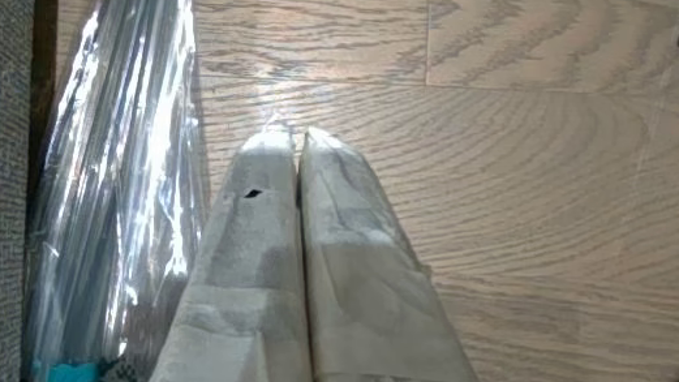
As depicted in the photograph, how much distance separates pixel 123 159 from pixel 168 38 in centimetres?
9.1

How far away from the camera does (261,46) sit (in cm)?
60.6

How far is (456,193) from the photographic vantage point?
0.62 m

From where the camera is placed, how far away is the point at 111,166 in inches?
21.43

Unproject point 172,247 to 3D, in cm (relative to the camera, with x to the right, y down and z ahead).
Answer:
(-11.0, 3.7, 54.5)

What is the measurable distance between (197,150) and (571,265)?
0.28 metres

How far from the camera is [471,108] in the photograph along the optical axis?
2.038ft

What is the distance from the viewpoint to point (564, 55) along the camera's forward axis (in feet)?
2.07

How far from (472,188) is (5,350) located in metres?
0.34

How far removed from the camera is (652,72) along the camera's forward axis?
637 mm

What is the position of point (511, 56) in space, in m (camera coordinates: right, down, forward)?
(0.119, -0.095, 0.626)

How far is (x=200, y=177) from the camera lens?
582 millimetres

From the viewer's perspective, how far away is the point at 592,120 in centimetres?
63.1

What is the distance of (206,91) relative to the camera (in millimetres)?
601

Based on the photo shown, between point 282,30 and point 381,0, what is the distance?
0.07 meters

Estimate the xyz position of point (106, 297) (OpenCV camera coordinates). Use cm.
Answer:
(-14.6, 6.7, 51.1)
